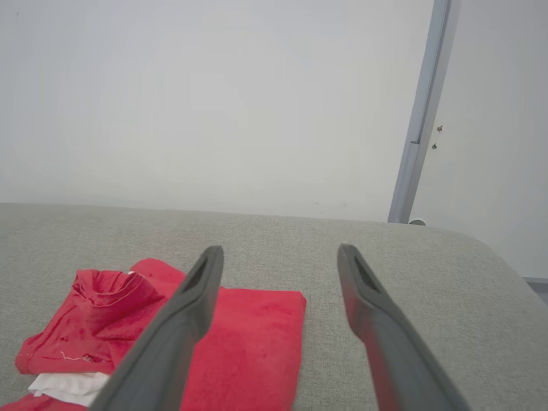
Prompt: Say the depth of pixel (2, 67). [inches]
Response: 22.2 inches

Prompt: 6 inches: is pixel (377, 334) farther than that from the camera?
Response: Nope

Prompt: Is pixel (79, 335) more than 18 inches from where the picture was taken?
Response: Nope

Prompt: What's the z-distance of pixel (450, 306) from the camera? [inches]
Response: 11.4 inches

